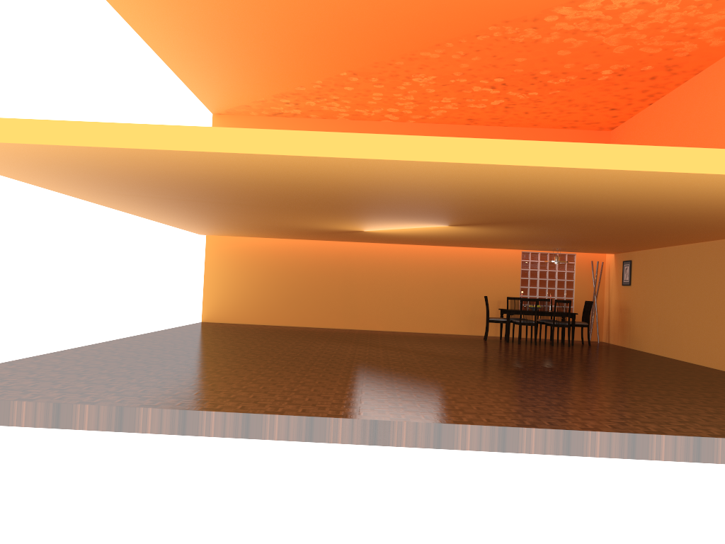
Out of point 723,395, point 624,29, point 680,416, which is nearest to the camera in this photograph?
point 680,416

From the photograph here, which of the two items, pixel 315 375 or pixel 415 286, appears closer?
pixel 315 375

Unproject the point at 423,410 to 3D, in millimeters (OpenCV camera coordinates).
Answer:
(435, 995, 4512)

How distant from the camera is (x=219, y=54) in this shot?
9311 mm

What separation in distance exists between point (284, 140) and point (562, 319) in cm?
875

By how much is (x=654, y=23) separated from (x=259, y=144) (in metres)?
5.80

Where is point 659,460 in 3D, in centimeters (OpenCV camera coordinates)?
(193, 122, 407)

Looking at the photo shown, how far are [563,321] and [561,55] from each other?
4.46m

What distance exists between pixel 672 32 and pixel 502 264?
5.60m

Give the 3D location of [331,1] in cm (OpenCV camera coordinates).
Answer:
(-36, -318, 737)

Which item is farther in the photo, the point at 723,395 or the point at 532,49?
the point at 532,49

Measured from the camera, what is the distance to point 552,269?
12487 millimetres

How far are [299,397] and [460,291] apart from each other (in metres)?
8.11

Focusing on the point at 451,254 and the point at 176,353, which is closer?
the point at 176,353

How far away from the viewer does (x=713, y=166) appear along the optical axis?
411 centimetres

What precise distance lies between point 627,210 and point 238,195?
376 centimetres

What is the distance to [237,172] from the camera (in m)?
4.92

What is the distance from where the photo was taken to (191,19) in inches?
318

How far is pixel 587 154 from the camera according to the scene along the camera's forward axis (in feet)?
13.5

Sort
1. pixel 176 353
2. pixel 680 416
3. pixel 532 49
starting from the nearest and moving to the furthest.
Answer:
pixel 680 416, pixel 176 353, pixel 532 49

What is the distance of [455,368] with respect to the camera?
7021 mm

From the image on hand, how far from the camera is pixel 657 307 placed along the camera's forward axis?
10.1 meters

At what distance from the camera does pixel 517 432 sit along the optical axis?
4093mm
